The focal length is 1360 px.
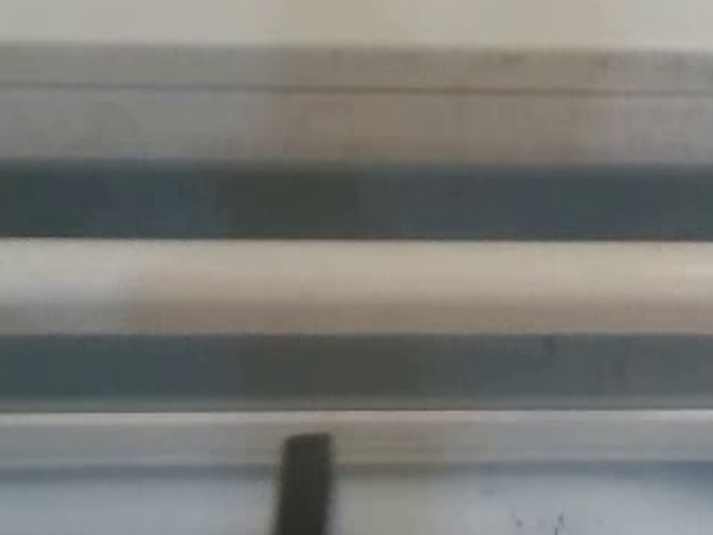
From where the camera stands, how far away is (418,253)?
295 mm

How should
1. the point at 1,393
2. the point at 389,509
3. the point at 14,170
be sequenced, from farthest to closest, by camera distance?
the point at 389,509 > the point at 1,393 > the point at 14,170

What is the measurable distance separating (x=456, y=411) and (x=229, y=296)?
228mm

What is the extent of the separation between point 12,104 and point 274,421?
0.219 m

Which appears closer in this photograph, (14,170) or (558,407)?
(14,170)

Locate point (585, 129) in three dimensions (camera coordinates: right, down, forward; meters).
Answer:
(0.055, -0.033, 0.328)

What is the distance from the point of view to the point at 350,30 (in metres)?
0.303

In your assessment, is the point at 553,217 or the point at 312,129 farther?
the point at 553,217

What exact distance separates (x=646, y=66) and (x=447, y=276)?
69mm

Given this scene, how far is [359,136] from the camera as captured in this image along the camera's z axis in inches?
12.83

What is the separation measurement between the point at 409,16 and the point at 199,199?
8.6cm

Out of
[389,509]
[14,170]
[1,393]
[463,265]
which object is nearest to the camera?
[463,265]

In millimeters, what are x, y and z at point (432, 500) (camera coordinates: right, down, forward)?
(31, 96, 564)

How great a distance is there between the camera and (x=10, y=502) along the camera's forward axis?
553mm

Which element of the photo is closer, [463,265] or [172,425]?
[463,265]

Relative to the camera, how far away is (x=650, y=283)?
29.6 centimetres

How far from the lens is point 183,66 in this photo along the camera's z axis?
30.4cm

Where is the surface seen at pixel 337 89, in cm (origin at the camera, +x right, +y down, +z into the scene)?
(-0.4, -4.1, 31.1)

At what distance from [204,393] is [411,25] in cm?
23.0

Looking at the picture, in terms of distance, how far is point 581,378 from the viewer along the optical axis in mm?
504

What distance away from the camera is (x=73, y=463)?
1.728 feet

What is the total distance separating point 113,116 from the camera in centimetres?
31.6

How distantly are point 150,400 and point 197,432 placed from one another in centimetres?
2.2
